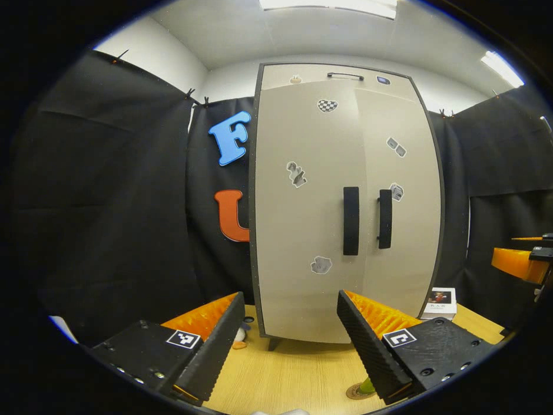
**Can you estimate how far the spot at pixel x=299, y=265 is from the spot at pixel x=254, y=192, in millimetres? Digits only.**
209

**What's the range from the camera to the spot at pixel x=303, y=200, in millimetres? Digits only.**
387

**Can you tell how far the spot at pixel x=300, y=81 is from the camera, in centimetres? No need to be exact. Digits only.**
42

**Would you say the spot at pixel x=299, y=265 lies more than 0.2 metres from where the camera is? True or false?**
true

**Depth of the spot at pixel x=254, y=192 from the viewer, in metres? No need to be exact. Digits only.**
0.42

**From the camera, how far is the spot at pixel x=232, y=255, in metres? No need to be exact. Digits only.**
1.00

